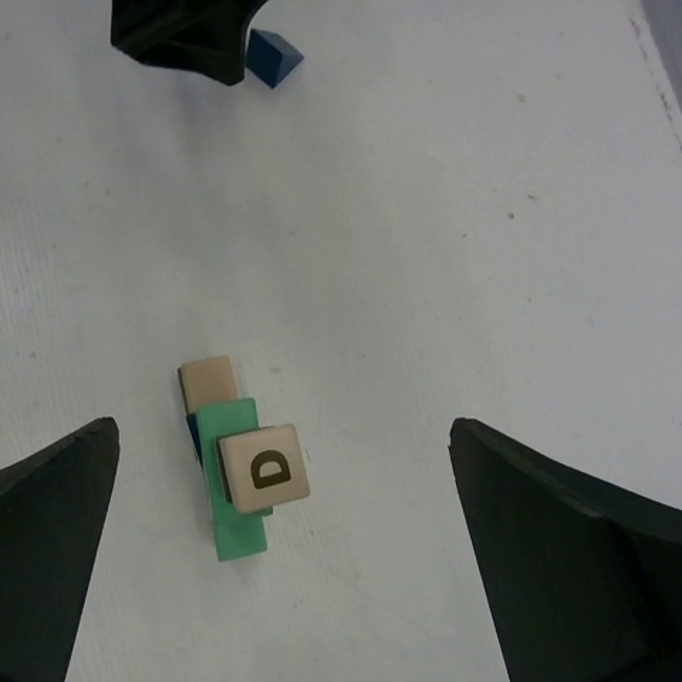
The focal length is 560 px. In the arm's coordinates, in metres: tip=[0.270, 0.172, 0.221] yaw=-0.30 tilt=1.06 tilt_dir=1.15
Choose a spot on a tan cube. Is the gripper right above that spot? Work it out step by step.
Tan cube: pixel (263, 465)
Going straight down, the gripper lands at: (252, 426)
Error right in the image ≈ 0.004 m
Error up in the image ≈ -0.014 m
Image right, in the arm's axes = (cos(yaw), sin(yaw)) = (cos(-0.30), sin(-0.30)) = (0.955, -0.296)
Image up, in the arm's axes = (-sin(yaw), cos(yaw)) = (0.296, 0.955)
Move = error right · image right + error up · image up = 0.004 · (0.955, -0.296) + (-0.014) · (0.296, 0.955) = (0.000, -0.015) m
New position = tip + move = (0.270, 0.172) + (0.000, -0.015) = (0.270, 0.157) m
Length of the move = √(0.000² + (-0.015)²) = 0.015 m
Lined up (within 0.02 m)? 0.015 < 0.02, so yes
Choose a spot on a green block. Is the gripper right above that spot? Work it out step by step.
Green block: pixel (237, 532)
Going straight down, the gripper lands at: (252, 426)
Error right in the image ≈ 0.009 m, ignoring height (the point only appears left of the landing spot because of the viewpoint)
Error up in the image ≈ -0.057 m
Image right, in the arm's axes = (cos(yaw), sin(yaw)) = (cos(-0.30), sin(-0.30)) = (0.955, -0.296)
Image up, in the arm's axes = (-sin(yaw), cos(yaw)) = (0.296, 0.955)
Move = error right · image right + error up · image up = 0.009 · (0.955, -0.296) + (-0.057) · (0.296, 0.955) = (-0.008, -0.057) m
New position = tip + move = (0.270, 0.172) + (-0.008, -0.057) = (0.262, 0.115) m
Length of the move = √((-0.008)² + (-0.057)²) = 0.058 m
Lined up (within 0.02 m)? 0.058 ≥ 0.02, so no
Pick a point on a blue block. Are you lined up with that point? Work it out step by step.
Blue block: pixel (273, 57)
Going straight down, the gripper lands at: (252, 426)
Error right in the image ≈ 0.029 m
Error up in the image ≈ 0.266 m
Image right, in the arm's axes = (cos(yaw), sin(yaw)) = (cos(-0.30), sin(-0.30)) = (0.955, -0.296)
Image up, in the arm's axes = (-sin(yaw), cos(yaw)) = (0.296, 0.955)
Move = error right · image right + error up · image up = 0.029 · (0.955, -0.296) + 0.266 · (0.296, 0.955) = (0.106, 0.245) m
New position = tip + move = (0.270, 0.172) + (0.106, 0.245) = (0.376, 0.417) m
Length of the move = √(0.106² + 0.245²) = 0.267 m
Lined up (within 0.02 m)? 0.267 ≥ 0.02, so no
